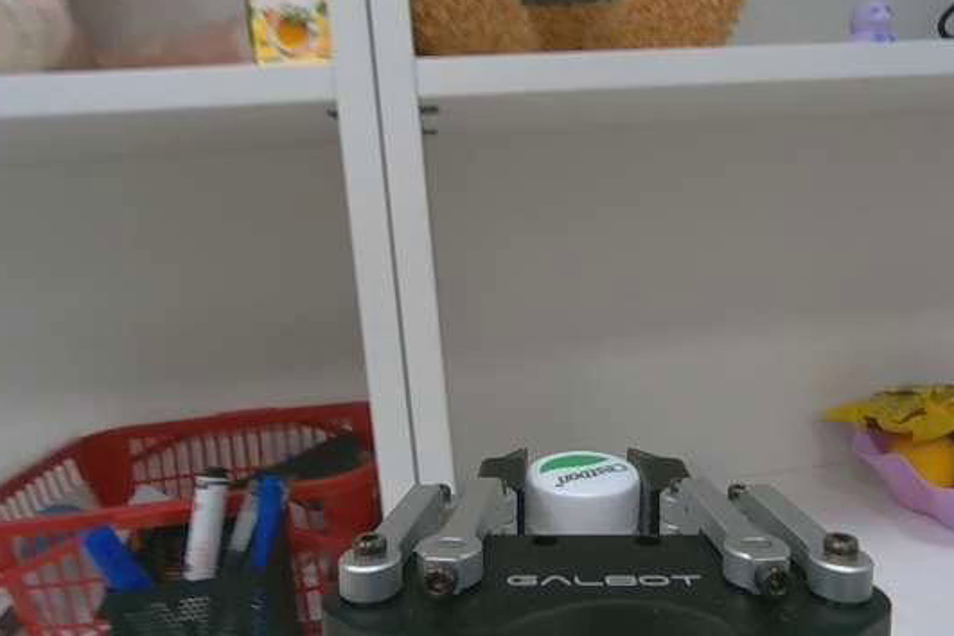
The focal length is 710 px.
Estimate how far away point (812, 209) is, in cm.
63.4
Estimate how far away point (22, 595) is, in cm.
41.0
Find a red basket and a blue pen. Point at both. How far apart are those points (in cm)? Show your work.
Red basket: pixel (40, 563), depth ≈ 39.6 cm
Blue pen: pixel (124, 575), depth ≈ 32.7 cm
Offset across the image ≈ 9.2 cm
Depth offset = 39.6 - 32.7 = 6.9 cm
Total distance = √(offset across the image² + depth offset²) = √(9.2² + 6.9²) = 11.5 cm
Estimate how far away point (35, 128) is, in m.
0.350
